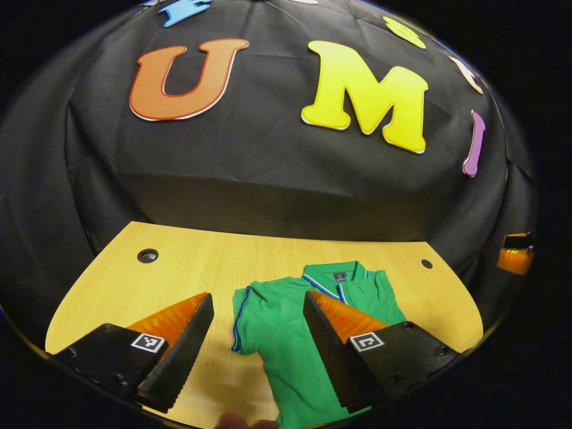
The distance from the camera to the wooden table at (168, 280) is 29 cm.
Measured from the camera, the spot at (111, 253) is 29 cm away.
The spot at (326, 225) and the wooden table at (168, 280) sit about 40 cm from each other.
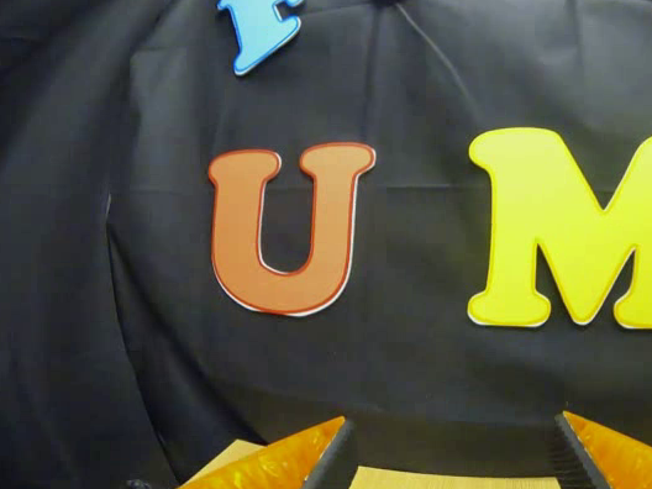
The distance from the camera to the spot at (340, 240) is 49 cm.
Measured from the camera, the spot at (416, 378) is 47 cm away.
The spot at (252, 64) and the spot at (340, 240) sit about 32 cm from each other.
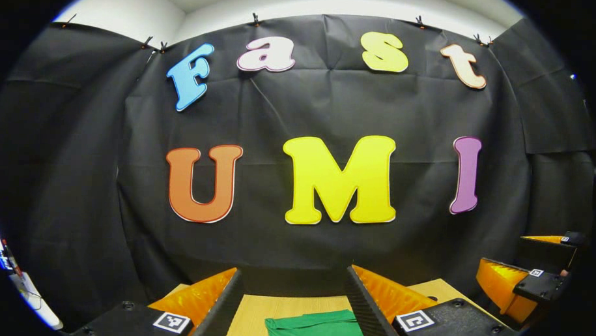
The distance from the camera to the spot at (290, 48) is 58 cm.
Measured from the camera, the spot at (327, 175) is 56 cm away.
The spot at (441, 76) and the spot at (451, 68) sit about 7 cm from each other.
